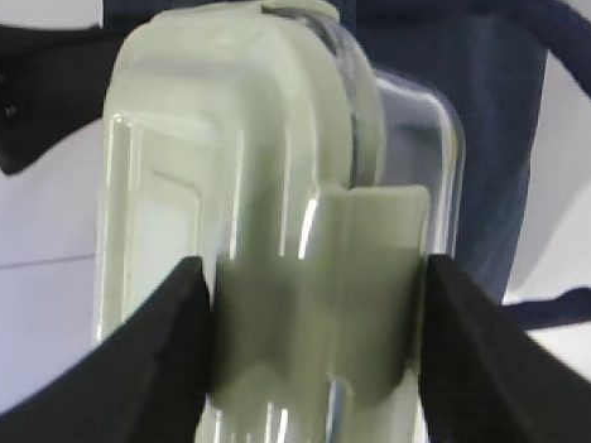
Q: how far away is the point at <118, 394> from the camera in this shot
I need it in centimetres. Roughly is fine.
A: Maybe 8 centimetres.
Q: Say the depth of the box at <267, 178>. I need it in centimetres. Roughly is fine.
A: Its depth is about 11 centimetres.
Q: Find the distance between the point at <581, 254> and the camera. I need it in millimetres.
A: Roughly 339 millimetres from the viewpoint.
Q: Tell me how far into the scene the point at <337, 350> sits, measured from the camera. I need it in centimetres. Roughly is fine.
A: Roughly 11 centimetres from the viewpoint.
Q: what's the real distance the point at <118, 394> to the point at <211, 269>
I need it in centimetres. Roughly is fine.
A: Roughly 4 centimetres in a straight line.
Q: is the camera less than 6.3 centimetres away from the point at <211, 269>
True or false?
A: false
